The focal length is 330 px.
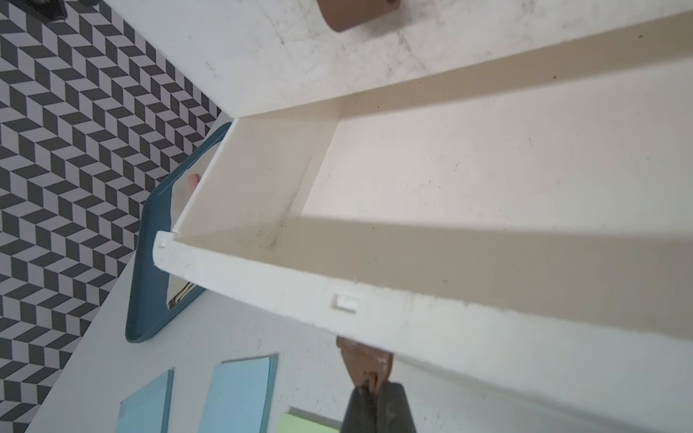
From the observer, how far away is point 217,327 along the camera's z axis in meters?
0.344

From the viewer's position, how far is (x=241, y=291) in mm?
129

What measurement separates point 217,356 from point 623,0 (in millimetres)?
361

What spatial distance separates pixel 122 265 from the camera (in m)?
0.590

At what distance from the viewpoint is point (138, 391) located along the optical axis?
0.362 metres

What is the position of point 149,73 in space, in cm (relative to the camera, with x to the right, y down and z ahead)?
(-35.7, -24.4, 60.2)

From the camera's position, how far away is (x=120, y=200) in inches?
22.93

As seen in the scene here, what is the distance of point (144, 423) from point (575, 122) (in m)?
0.424

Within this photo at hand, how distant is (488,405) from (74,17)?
0.713 metres

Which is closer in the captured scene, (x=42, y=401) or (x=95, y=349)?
(x=95, y=349)

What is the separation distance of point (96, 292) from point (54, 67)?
335mm

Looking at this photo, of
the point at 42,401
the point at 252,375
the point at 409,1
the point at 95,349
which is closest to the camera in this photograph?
the point at 409,1

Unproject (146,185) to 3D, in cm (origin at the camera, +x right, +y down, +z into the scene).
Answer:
(-36.7, -5.3, 61.3)

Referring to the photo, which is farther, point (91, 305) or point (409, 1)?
point (91, 305)

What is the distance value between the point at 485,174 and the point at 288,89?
0.339 ft

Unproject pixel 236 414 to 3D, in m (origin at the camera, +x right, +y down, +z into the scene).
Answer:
(-0.090, 0.153, 0.276)

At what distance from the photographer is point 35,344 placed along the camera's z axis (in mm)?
513

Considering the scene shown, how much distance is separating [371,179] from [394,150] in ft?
0.070

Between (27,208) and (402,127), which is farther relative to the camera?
(27,208)

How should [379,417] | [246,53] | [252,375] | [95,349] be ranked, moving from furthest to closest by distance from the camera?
[95,349], [252,375], [246,53], [379,417]

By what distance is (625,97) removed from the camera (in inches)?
5.19

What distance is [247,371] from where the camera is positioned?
11.39 inches

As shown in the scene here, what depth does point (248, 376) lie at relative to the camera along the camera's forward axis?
28.6 cm
